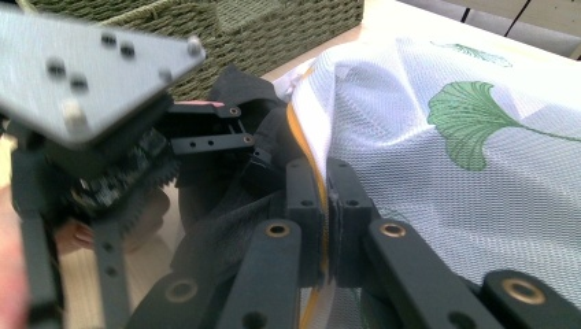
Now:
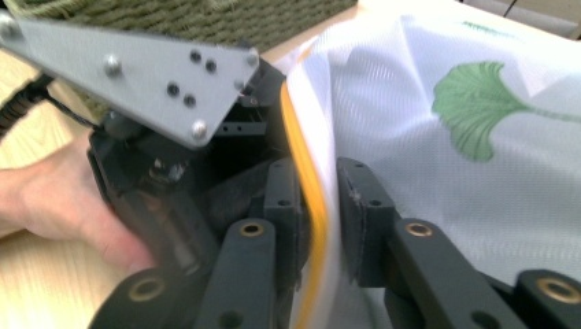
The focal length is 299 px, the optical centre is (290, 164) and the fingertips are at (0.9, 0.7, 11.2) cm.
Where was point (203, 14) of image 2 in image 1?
[214, 37]
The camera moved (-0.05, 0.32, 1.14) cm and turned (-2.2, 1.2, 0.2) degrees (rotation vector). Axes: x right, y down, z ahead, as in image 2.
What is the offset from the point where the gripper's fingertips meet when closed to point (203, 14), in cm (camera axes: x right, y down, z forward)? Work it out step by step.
In image 1: (214, 37)
Lens distortion: small
Corrected for the turn = (214, 37) rotated by (2.2, -1.2, -0.2) degrees = (205, 23)
Parallax in y = 23 - 14 = 9 px, too small to triangulate
Depth by eye: about 29.2 cm
Right of the camera = (x - centre x) * depth / focal length = (203 - 290) * 29.2 / 299 = -8.5 cm
Down from the camera = (y - centre y) * depth / focal length = (14 - 164) * 29.2 / 299 = -14.6 cm
From the fingertips = (right, down, depth) - fingertips = (-8.5, -14.6, 29.2) - (0.9, 0.7, 11.2) = (-9.4, -15.3, 18.0) cm
Between the fingers? no
